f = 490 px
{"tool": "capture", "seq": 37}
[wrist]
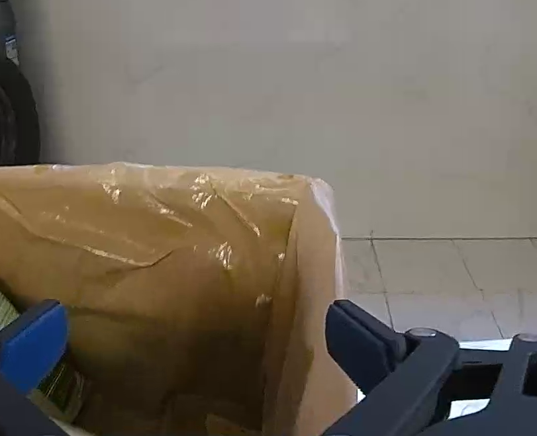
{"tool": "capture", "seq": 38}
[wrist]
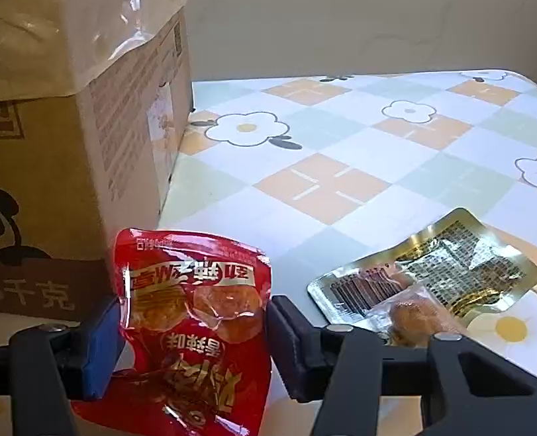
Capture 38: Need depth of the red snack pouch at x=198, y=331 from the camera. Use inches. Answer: 4.9
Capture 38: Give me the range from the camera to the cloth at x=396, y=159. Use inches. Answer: 11.5
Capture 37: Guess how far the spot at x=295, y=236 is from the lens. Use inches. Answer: 10.8
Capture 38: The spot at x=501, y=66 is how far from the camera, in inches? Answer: 57.6
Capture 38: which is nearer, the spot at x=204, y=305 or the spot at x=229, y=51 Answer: spot at x=204, y=305
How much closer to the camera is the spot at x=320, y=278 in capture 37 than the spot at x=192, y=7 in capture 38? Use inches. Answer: 43.5
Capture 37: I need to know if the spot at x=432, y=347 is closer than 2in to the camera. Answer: no
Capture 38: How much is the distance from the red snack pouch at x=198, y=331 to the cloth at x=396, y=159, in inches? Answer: 8.0
